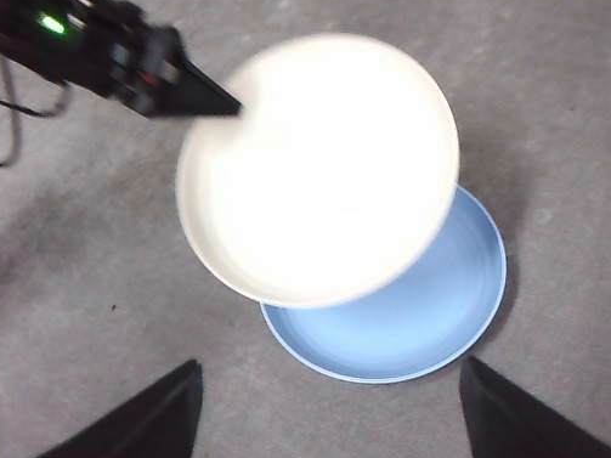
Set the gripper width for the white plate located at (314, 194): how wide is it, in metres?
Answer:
Approximately 0.194 metres.
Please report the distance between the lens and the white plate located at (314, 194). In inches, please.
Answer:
15.0 inches or so.
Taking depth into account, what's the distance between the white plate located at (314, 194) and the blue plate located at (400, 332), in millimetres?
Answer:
It comes to 132 millimetres.
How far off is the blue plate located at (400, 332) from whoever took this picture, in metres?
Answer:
About 0.429 metres.
